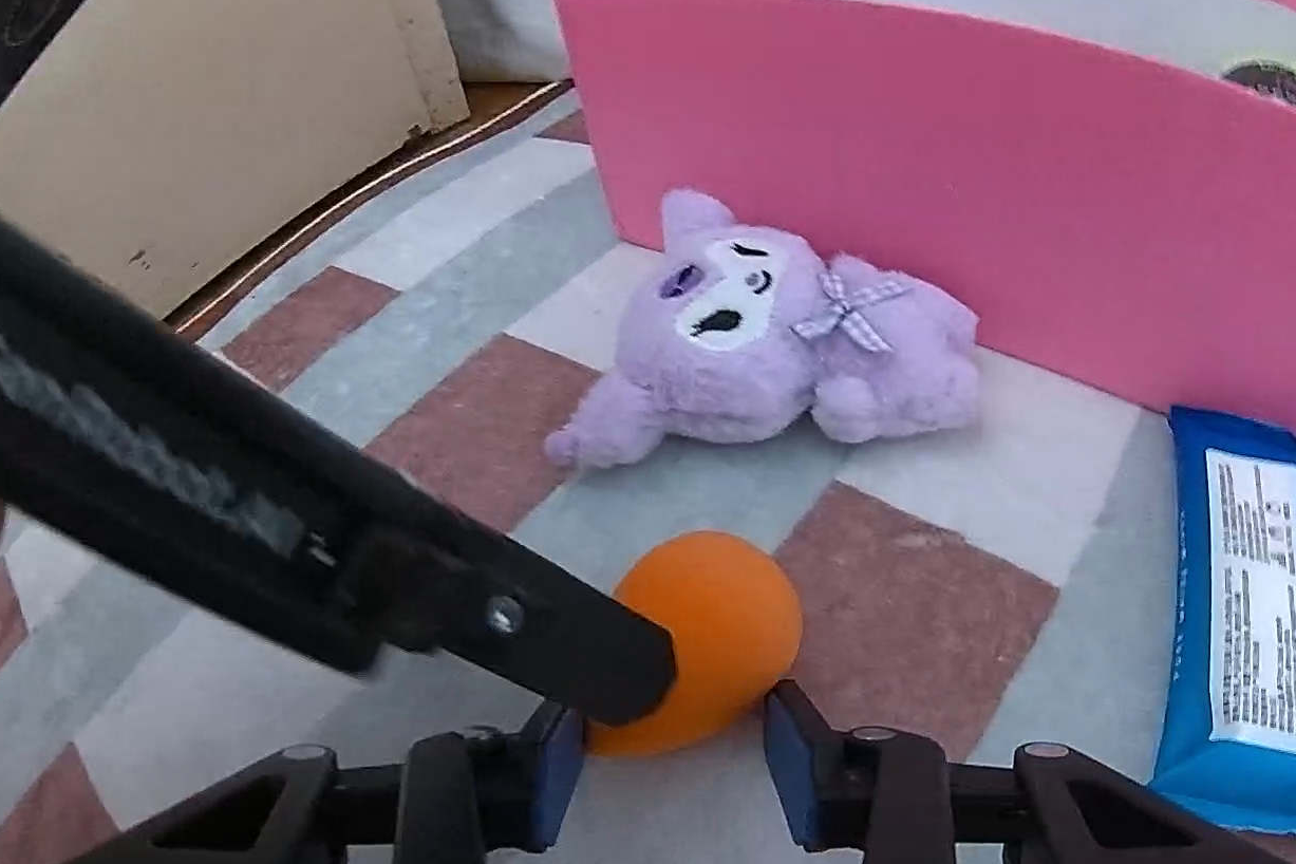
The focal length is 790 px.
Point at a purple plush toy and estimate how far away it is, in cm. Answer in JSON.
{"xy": [746, 334], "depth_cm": 20.7}
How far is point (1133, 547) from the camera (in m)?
0.186
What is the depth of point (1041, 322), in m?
0.217
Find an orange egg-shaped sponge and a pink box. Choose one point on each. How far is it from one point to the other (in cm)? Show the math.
Orange egg-shaped sponge: pixel (729, 611), depth ≈ 15.2 cm
Pink box: pixel (993, 105), depth ≈ 17.1 cm
Offset across the image ≈ 14.5 cm
Depth offset = 17.1 − 15.2 = 1.9 cm
Total distance = √(offset across the image² + depth offset²) = √(14.5² + 1.9²) = 14.6 cm
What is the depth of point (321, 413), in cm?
27.0
